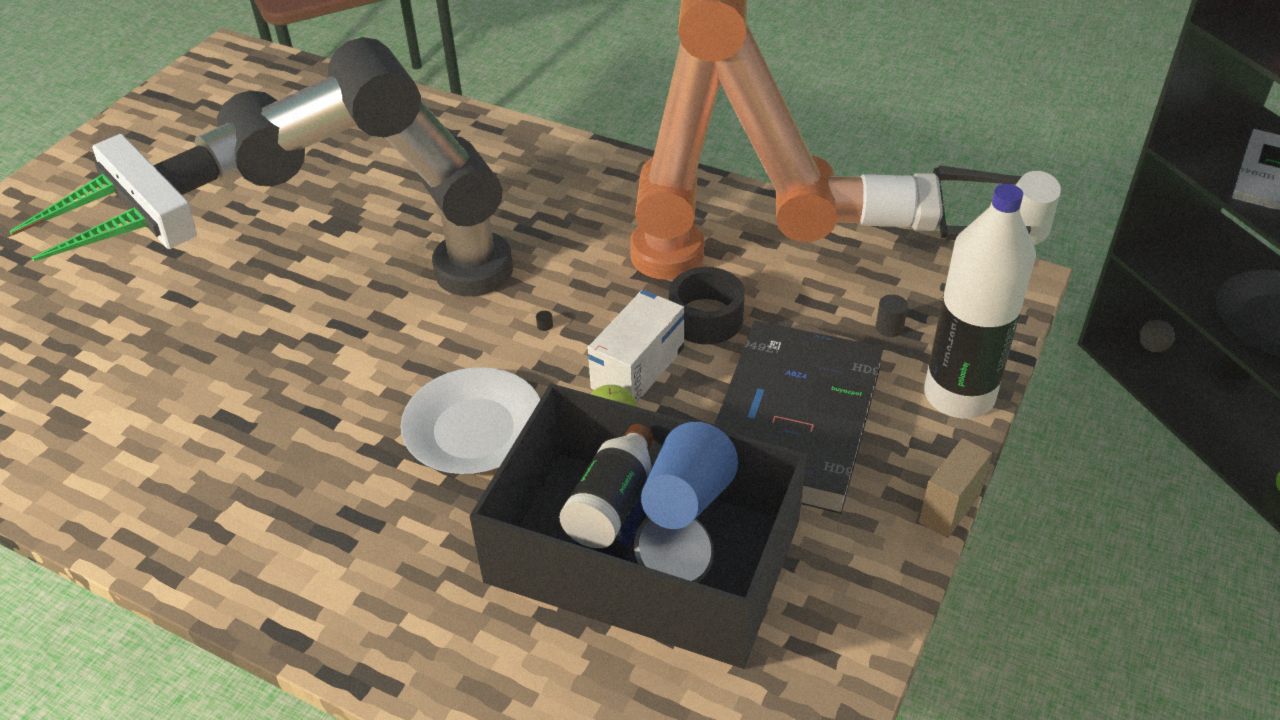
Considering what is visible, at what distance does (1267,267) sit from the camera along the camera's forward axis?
2292 mm

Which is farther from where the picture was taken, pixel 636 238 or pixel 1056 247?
pixel 1056 247

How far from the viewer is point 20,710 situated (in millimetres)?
1984

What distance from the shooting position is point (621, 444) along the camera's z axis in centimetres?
125.9

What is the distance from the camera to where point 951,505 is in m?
1.29

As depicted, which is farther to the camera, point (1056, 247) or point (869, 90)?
point (869, 90)

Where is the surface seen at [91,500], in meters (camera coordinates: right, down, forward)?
(-0.644, 0.165, 1.400)

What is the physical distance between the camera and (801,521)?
135.4 centimetres

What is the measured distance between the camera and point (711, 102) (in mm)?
1473

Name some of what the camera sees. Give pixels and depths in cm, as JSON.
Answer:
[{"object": "can", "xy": [673, 549], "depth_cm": 123.5}, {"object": "cap", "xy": [544, 320], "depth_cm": 157.2}]

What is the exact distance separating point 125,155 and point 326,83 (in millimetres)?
247

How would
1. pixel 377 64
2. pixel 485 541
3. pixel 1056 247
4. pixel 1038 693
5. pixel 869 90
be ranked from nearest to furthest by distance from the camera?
pixel 485 541
pixel 377 64
pixel 1038 693
pixel 1056 247
pixel 869 90

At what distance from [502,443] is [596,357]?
154 mm

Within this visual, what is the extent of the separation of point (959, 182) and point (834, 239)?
1351mm

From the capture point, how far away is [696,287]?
5.254ft

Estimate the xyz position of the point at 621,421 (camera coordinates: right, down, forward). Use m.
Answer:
(-0.021, 0.069, 1.340)

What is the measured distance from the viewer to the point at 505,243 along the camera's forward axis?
1657 millimetres

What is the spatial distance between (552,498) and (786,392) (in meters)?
0.31
